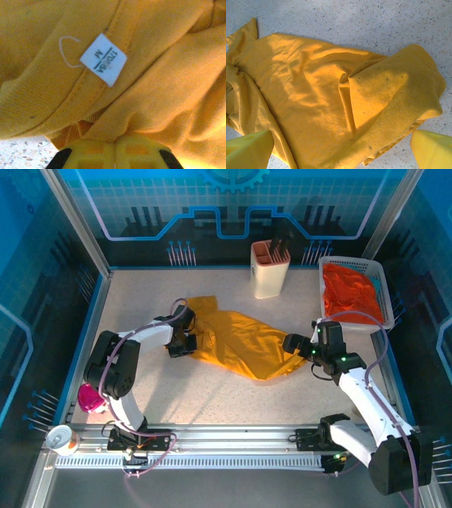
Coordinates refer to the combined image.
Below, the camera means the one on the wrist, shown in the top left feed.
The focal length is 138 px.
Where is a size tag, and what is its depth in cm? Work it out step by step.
Location: (103, 59)
Opposite edges: (90, 46), (120, 72)
Apparent size = √((120 − 90)² + (72 − 46)²) = 40 px
Physical size ≈ 1.9 cm
Depth = focal length × physical size ÷ apparent size = 138 × 1.9 ÷ 40 = 6.6 cm
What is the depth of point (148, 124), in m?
0.079
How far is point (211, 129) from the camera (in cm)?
8.5
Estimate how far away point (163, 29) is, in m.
0.070
